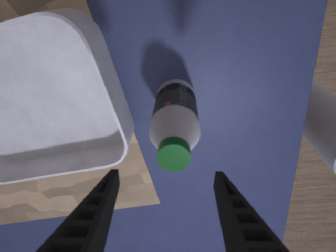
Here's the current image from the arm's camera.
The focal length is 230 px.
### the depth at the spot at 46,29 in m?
0.275

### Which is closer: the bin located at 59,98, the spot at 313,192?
bin located at 59,98

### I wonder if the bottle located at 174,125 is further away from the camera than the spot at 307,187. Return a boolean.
False

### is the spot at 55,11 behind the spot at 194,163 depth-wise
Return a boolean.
False

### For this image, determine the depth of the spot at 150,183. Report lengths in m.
0.398

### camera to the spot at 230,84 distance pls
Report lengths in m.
0.304

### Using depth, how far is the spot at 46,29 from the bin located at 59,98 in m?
0.089

